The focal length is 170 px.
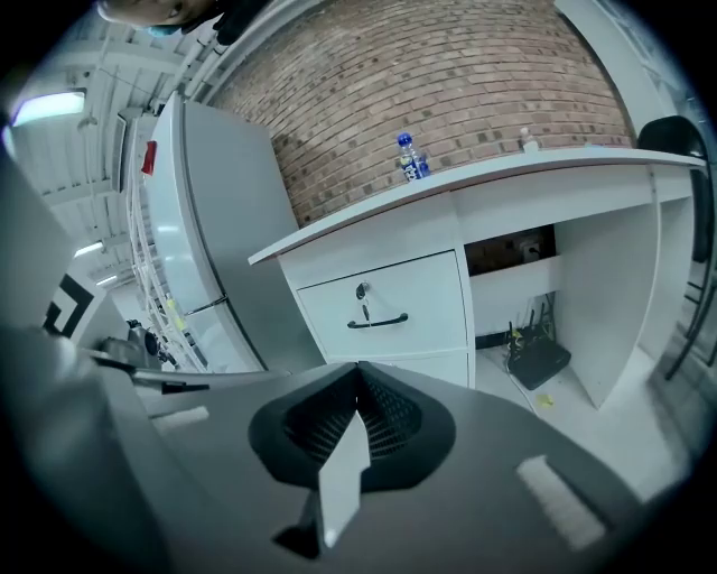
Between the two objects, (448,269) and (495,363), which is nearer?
(448,269)

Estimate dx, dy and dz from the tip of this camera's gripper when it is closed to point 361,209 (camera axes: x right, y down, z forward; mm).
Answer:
(8, -135, 74)

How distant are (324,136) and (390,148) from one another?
13.68 inches

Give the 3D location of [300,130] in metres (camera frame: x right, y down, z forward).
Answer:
(-0.319, -0.814, 0.705)

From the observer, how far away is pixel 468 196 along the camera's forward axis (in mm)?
195

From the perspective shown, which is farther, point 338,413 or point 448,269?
point 448,269

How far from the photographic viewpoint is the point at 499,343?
74.0cm

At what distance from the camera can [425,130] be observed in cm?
55.6

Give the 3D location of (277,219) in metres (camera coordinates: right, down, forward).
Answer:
(-0.378, -0.289, 0.705)

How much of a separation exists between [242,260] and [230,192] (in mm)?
266

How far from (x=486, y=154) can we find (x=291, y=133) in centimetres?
97.2

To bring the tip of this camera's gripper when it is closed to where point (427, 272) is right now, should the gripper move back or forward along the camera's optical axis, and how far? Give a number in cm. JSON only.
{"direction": "forward", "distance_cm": 13.6}

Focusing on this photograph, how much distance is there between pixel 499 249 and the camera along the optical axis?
0.64m

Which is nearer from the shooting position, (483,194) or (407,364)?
(483,194)

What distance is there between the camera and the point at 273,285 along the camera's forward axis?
622 mm

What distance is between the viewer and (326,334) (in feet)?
1.15

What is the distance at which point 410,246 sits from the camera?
0.24 meters

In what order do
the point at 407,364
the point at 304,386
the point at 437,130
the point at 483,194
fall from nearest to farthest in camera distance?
the point at 304,386 → the point at 483,194 → the point at 407,364 → the point at 437,130

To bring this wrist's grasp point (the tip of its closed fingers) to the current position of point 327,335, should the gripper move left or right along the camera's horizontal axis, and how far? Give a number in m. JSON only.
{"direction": "left", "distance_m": 0.062}

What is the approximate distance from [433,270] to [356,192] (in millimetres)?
663

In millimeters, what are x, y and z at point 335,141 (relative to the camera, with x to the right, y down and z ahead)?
(-120, -683, 684)

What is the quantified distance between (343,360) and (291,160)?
1.00 metres

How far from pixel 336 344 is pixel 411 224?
276 millimetres

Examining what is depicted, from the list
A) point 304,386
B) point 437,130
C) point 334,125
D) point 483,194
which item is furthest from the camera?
point 334,125

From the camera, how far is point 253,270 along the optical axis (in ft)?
1.80

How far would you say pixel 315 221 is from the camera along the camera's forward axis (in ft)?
2.83

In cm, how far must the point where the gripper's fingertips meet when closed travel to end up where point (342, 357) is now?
27.6
